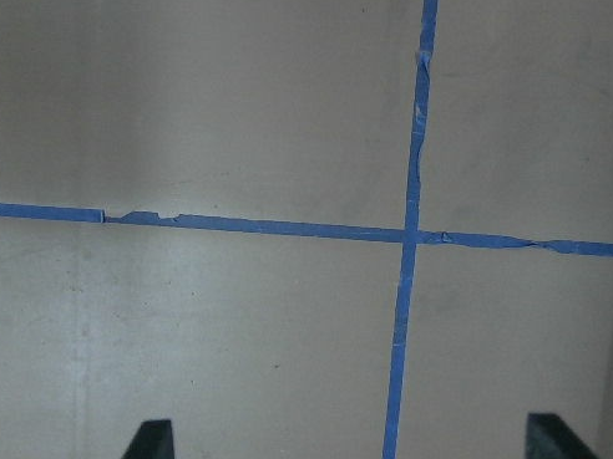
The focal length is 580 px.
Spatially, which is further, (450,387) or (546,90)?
(450,387)

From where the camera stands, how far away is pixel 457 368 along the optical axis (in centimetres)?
45.1

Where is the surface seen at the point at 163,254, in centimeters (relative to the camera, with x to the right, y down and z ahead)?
(-10.9, 1.9, 44.2)

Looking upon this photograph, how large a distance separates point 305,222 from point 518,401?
21.9 cm

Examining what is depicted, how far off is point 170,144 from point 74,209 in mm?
90

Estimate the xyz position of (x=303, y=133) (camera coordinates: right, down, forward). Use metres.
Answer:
(-0.002, -0.071, 0.425)

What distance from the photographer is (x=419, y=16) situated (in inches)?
16.13

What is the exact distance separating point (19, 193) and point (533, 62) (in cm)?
39.5

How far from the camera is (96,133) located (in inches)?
16.90

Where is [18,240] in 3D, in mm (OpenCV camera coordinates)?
(-222, 9, 444)

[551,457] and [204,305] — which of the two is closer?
[551,457]

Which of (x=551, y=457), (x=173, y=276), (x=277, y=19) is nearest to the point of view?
(x=551, y=457)

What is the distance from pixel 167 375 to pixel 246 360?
0.209 ft

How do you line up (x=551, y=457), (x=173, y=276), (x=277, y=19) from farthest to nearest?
(x=173, y=276), (x=277, y=19), (x=551, y=457)

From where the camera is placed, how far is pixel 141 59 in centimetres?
42.0

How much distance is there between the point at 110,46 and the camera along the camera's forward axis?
1.374 ft

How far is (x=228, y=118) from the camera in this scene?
1.394ft

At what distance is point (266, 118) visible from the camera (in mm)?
424

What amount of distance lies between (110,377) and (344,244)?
0.702 feet

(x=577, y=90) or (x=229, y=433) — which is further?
(x=229, y=433)

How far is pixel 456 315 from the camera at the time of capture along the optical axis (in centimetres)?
44.4

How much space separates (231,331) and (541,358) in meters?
0.242

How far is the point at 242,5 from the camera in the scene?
0.412 metres
